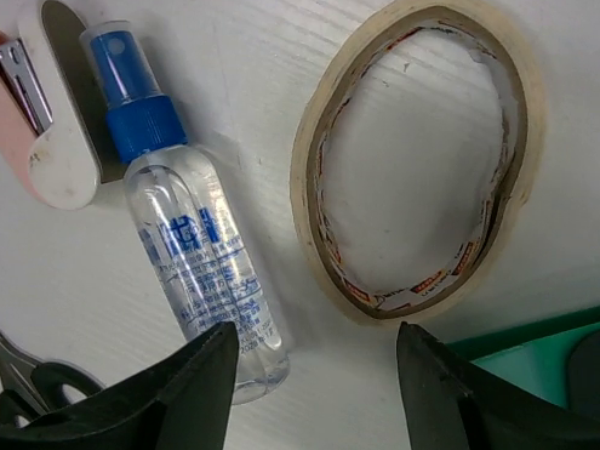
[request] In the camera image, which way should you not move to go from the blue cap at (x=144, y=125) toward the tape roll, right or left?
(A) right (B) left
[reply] B
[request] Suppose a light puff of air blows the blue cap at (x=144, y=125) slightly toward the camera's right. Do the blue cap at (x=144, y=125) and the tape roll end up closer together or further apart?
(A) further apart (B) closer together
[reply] B
